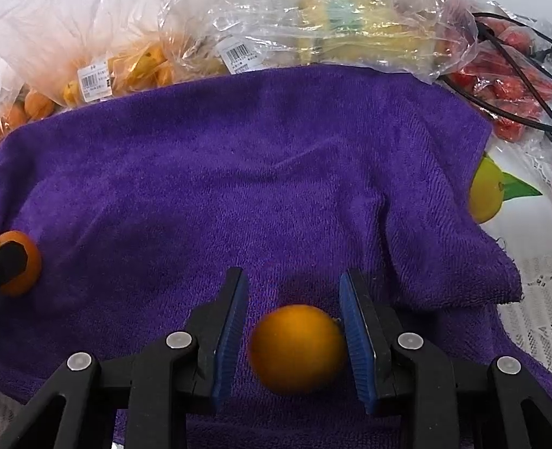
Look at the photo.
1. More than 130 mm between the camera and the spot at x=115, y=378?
Nope.
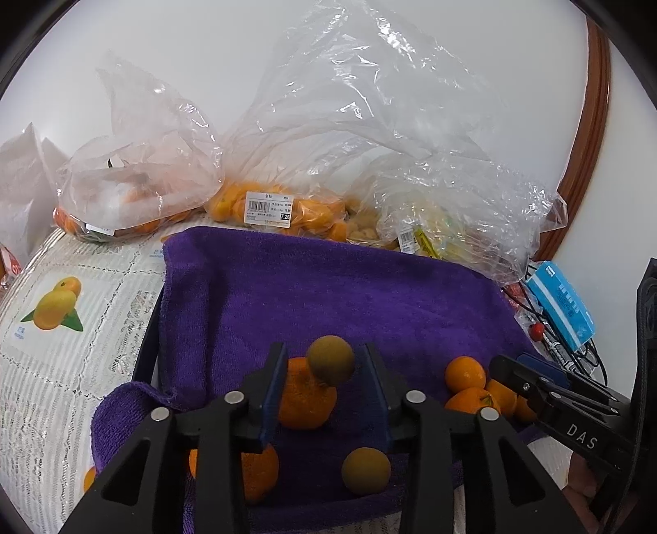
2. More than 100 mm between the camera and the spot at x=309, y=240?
Yep.
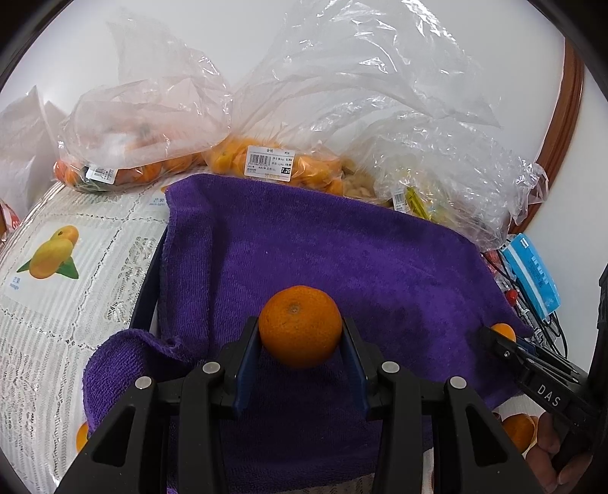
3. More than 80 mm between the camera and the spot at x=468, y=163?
Yep.
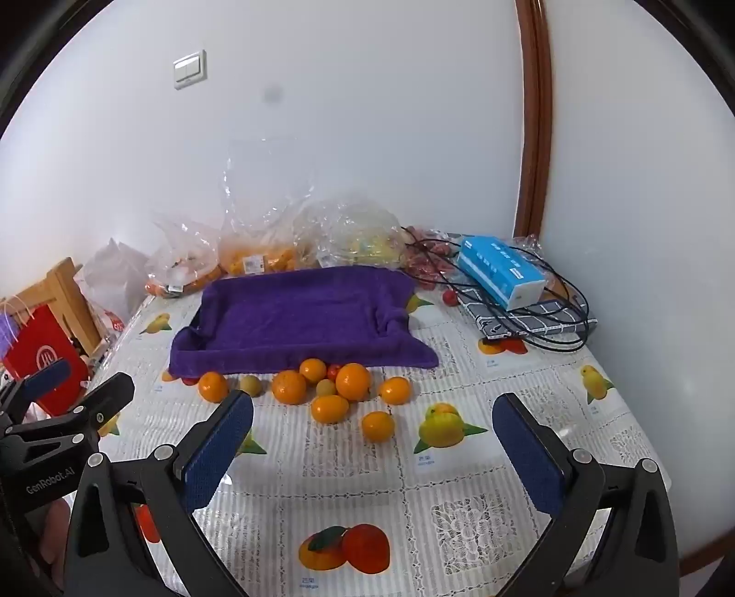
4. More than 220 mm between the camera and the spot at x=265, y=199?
Yep.
